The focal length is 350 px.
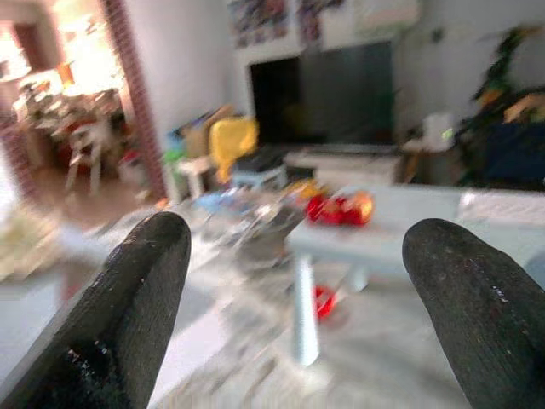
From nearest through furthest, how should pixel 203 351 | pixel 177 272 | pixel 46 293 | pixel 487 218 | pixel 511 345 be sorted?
pixel 511 345
pixel 177 272
pixel 203 351
pixel 46 293
pixel 487 218

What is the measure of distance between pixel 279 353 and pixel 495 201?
840 millimetres

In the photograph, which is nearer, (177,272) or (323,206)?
(177,272)

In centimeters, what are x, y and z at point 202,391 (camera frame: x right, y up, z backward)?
(-22.6, -58.7, -108.5)

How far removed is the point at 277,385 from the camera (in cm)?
107.4

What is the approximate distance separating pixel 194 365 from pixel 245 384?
921mm

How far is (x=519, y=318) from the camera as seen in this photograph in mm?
61

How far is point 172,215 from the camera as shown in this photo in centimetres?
10.0

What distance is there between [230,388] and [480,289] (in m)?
1.175

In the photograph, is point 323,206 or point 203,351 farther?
point 323,206

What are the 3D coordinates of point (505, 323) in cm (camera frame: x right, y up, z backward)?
(4.2, -2.2, -6.3)

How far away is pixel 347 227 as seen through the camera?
992mm

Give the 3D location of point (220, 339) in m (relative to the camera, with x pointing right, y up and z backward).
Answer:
(-0.047, -0.118, -0.303)

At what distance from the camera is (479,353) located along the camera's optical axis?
0.226 feet

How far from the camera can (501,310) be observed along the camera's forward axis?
6.4 cm

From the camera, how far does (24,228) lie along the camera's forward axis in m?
0.399

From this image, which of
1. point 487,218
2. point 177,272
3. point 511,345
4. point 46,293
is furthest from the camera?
point 487,218

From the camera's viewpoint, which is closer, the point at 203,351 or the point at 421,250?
the point at 421,250

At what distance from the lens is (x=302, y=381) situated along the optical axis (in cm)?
108.0

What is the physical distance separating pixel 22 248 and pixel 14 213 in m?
0.046

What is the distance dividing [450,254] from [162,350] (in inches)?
2.73

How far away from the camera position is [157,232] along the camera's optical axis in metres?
0.087
